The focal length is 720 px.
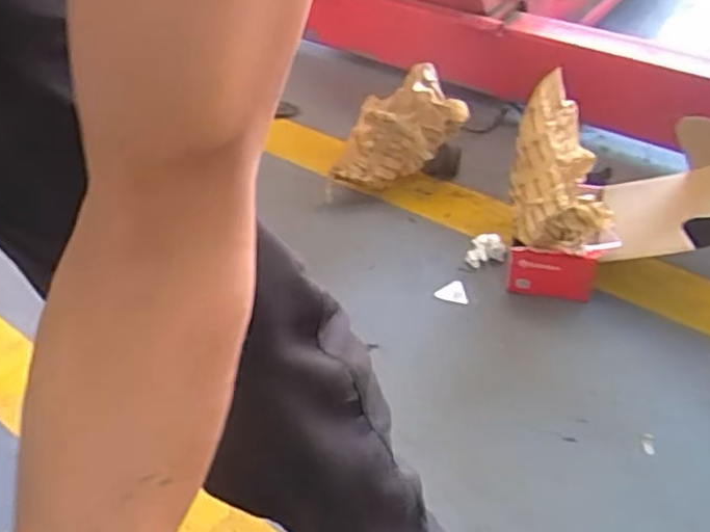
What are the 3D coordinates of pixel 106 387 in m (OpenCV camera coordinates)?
(-0.104, 0.051, 0.303)

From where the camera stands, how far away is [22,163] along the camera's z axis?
41.0 cm

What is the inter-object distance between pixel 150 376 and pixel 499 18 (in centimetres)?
112.3

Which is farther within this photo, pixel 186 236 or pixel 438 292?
pixel 438 292

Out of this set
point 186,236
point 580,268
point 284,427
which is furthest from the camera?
point 580,268

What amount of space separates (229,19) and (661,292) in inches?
37.21

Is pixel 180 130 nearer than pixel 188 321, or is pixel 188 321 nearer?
pixel 180 130

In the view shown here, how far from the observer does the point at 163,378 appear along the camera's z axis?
0.308m

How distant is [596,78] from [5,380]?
1337 millimetres

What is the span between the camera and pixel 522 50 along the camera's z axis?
1263 millimetres

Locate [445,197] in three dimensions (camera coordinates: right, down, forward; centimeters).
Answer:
(15.3, -11.5, 121.8)

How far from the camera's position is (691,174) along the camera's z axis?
1015mm

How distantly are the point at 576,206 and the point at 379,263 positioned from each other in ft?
1.064

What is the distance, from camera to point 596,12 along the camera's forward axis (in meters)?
1.440

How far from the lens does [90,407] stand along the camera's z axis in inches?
11.95

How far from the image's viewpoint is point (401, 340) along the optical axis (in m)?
1.062

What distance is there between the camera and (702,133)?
1009mm

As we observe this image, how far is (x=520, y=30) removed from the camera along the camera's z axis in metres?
1.283

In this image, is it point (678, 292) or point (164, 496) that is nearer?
point (164, 496)

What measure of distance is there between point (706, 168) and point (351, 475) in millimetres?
764

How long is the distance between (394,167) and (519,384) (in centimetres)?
42.5

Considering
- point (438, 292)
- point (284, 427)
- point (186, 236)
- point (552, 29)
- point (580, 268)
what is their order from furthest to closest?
point (552, 29)
point (438, 292)
point (580, 268)
point (284, 427)
point (186, 236)

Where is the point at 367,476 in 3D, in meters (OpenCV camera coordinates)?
(0.009, 0.145, 0.496)
